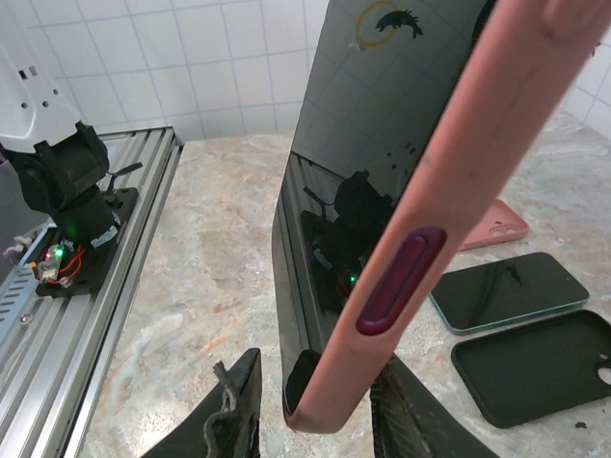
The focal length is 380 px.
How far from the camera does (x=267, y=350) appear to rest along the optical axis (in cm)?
35.1

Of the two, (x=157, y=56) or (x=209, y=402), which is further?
(x=157, y=56)

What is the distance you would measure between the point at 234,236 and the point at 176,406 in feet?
0.703

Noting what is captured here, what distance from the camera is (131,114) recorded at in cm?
71.0

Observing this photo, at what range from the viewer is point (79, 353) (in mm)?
365

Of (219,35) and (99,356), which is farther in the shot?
(219,35)

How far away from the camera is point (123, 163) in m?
0.641

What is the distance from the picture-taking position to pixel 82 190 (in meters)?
0.422

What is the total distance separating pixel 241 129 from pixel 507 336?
59.2 cm

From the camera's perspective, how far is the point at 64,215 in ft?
1.407

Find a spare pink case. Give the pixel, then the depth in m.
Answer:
(500, 226), 0.445 m

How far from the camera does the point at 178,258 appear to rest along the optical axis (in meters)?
0.453

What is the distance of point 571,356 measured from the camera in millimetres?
320

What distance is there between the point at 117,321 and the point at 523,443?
0.382 meters

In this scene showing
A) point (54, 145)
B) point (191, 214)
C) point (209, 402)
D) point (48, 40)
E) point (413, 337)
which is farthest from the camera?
point (48, 40)

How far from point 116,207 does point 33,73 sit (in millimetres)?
217

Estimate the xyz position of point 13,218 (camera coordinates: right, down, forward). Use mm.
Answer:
(-416, -15, 535)

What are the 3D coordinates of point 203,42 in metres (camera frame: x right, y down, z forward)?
(-0.174, -0.317, 0.642)
